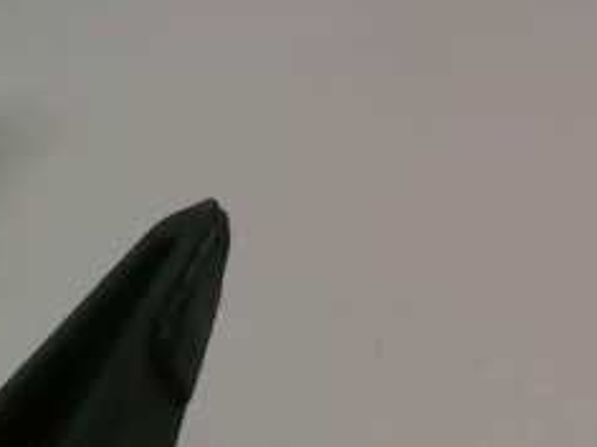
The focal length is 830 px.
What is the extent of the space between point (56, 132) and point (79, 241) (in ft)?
0.350

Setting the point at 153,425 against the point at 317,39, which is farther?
the point at 317,39

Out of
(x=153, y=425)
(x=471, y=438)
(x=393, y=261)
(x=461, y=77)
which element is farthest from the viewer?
(x=461, y=77)

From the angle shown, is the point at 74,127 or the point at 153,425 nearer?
the point at 153,425

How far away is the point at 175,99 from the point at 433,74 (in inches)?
6.30

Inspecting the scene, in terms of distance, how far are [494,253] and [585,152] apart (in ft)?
0.307

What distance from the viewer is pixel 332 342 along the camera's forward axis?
0.371 metres

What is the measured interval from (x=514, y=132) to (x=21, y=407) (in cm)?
40.4

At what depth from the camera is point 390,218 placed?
1.387 feet

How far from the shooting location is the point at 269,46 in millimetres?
569

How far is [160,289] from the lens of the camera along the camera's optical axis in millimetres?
106

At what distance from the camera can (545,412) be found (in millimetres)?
321

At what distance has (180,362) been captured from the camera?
108 millimetres

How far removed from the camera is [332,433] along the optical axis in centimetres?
33.6

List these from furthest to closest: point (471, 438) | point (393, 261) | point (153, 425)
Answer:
1. point (393, 261)
2. point (471, 438)
3. point (153, 425)

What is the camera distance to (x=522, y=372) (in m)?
0.338

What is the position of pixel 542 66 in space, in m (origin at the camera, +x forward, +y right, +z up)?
(0.502, 0.153, 0.099)

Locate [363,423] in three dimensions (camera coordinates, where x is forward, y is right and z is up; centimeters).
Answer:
(33.6, 2.7, -8.2)

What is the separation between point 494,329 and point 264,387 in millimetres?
103

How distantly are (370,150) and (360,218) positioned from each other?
0.188 ft

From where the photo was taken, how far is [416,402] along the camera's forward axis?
338 millimetres

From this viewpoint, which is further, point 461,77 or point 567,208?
point 461,77

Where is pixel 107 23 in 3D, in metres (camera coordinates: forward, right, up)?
(0.627, -0.129, 0.140)
